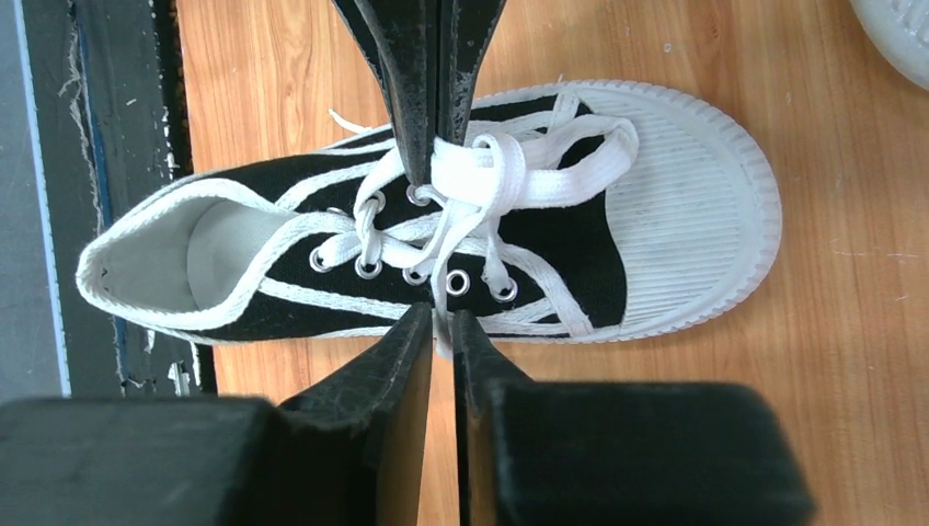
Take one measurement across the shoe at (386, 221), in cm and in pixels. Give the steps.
Real size ≈ 22.5 cm
Edge pixels: (100, 237), (779, 201)
Apparent size = sqrt((779 - 100)^2 + (237 - 201)^2) = 680 px
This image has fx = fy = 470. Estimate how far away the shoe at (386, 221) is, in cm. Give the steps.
Depth = focal length * real size / apparent size = 470 * 22.5 / 680 = 15.6 cm
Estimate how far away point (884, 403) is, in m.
0.153
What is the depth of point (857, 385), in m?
0.156
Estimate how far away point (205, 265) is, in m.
0.216
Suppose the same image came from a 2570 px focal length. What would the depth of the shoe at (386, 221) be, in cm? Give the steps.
Depth = focal length * real size / apparent size = 2570 * 22.5 / 680 = 85.0 cm
